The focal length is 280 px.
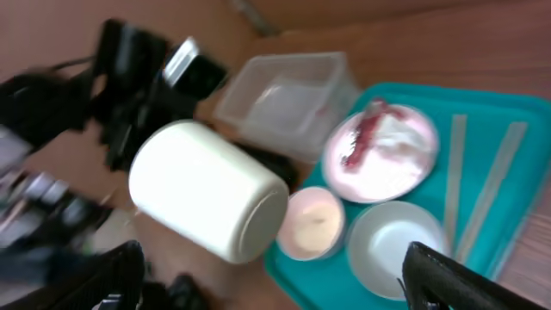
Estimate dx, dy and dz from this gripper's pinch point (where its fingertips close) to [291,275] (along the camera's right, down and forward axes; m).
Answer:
(0.031, 0.169, 0.372)

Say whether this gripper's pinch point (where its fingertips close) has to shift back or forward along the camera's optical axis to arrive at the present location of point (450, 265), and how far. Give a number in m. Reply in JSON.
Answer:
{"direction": "back", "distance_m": 0.022}

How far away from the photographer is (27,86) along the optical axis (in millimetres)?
236

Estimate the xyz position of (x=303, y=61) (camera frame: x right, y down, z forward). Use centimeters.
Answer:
(6.7, -20.3, 61.3)

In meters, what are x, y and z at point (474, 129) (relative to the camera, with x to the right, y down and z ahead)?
(0.293, -0.035, 0.401)

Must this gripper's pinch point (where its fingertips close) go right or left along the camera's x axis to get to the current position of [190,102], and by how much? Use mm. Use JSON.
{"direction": "left", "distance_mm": 76}

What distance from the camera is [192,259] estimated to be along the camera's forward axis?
63.7 centimetres

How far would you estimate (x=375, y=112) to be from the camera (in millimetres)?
472

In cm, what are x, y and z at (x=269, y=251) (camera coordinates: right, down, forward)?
(-0.6, 17.9, 51.1)

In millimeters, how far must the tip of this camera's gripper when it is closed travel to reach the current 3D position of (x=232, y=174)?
112

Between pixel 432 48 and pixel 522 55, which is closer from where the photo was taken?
pixel 522 55

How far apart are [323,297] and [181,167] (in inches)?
12.94

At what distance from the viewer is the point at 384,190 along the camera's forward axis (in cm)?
43.5

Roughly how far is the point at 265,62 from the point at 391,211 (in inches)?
19.46

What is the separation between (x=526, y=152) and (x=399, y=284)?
0.758ft

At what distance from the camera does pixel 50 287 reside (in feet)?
0.204

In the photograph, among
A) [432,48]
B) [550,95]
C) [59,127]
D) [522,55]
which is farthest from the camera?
[432,48]

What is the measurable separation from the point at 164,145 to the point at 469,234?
36.7cm

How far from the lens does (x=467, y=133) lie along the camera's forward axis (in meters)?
0.405

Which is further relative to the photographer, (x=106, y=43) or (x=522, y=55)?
(x=522, y=55)

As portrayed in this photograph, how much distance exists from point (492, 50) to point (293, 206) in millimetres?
417

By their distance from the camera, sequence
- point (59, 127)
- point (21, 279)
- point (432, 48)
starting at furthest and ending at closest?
point (432, 48) > point (21, 279) > point (59, 127)

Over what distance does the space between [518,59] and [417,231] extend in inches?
12.06

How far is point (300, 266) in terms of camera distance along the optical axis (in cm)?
46.5

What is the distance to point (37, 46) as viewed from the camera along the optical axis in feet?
2.332

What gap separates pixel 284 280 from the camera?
467 mm

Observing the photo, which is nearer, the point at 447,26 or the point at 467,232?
the point at 467,232
